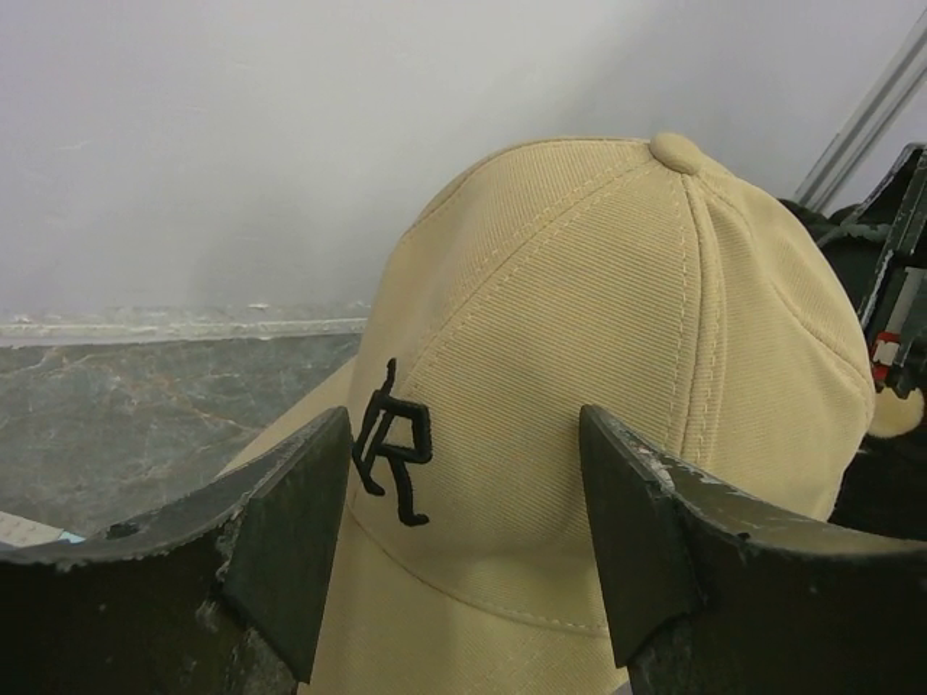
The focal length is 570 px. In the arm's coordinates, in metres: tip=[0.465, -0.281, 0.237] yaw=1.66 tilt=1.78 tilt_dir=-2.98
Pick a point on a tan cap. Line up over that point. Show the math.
Tan cap: pixel (613, 274)
Going straight down, the gripper lands at: (463, 419)
Offset right in the picture ≈ 0.028 m
Offset up in the picture ≈ 0.021 m
Picture right, in the arm's axes = (cos(yaw), sin(yaw)) = (cos(1.66), sin(1.66)) = (-0.089, 0.996)
Picture up, in the arm's axes = (-sin(yaw), cos(yaw)) = (-0.996, -0.089)
Move = offset right × picture right + offset up × picture up = 0.028 × (-0.089, 0.996) + 0.021 × (-0.996, -0.089) = (-0.023, 0.026) m
Target = tip + move = (0.465, -0.281) + (-0.023, 0.026) = (0.442, -0.255) m
Length of the move = √((-0.023)² + 0.026²) = 0.035 m
Lined up already (within 0.02 m)? 0.035 ≥ 0.02, so no
